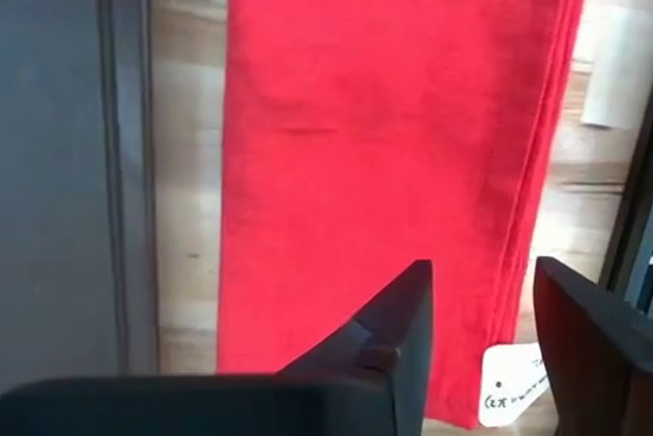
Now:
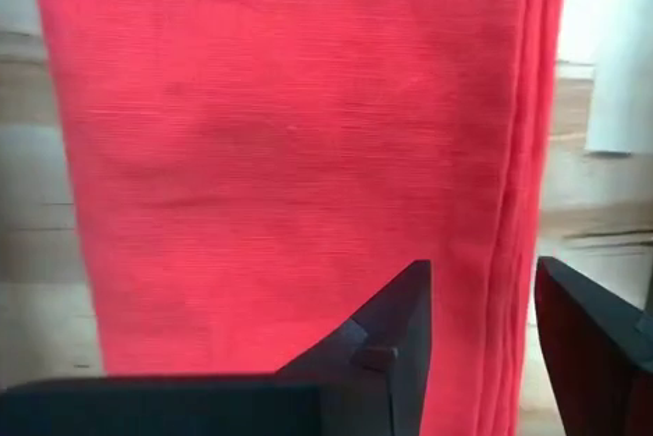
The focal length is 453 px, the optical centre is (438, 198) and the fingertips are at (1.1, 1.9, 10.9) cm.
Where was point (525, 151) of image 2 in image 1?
[546, 124]
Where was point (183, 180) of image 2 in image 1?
[306, 115]
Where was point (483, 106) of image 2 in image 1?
[521, 82]
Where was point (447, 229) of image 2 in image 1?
[486, 167]
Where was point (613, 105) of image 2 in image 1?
[602, 92]
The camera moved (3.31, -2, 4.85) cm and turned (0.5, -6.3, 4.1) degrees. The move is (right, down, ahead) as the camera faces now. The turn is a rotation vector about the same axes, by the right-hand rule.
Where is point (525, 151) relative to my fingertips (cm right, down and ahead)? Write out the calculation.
Match in image 1: (546, 124)
Lens distortion: small
With the camera's turn undone = (546, 124) rotated by (-0.5, 6.3, -4.1) degrees = (594, 116)
Disparity in x = 594 - 525 = 69 px
Pixels from centre = 594 - 438 = 156 px
Depth = (focal length * move right - pixels from centre * move ahead) / disparity = (453 * 3.31 - 156 * 4.85) / 69 = (1499.43 - 756.6) / 69 = 742.83 / 69 = 10.8 cm
Right of the camera = (x - centre x) * depth / focal length = (525 - 438) * 10.8 / 453 = 2.1 cm
Down from the camera = (y - centre y) * depth / focal length = (151 - 198) * 10.8 / 453 = -1.1 cm
Offset = (right, down, depth) - fingertips = (2.1, -1.1, 10.8) - (1.1, 1.9, 10.9) = (1.0, -3.0, -0.1) cm
If I closed now, would that point be between the fingertips? no
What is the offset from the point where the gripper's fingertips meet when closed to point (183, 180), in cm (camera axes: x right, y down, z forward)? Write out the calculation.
Match in image 1: (306, 115)
Lens distortion: small
With the camera's turn undone = (306, 115) rotated by (-0.5, 6.3, -4.1) degrees = (353, 129)
Disparity in x = 353 - 183 = 170 px
Pixels from centre = 353 - 438 = -85 px
Depth = (focal length * move right - pixels from centre * move ahead) / disparity = (453 * 3.31 - (-85) * 4.85) / 170 = (1499.43 - (-412.25)) / 170 = 1911.68 / 170 = 11.2 cm
Right of the camera = (x - centre x) * depth / focal length = (183 - 438) * 11.2 / 453 = -6.3 cm
Down from the camera = (y - centre y) * depth / focal length = (180 - 198) * 11.2 / 453 = -0.4 cm
Offset = (right, down, depth) - fingertips = (-6.3, -0.4, 11.2) - (1.1, 1.9, 10.9) = (-7.4, -2.3, 0.3) cm
If I closed now, would that point be between the fingertips? no
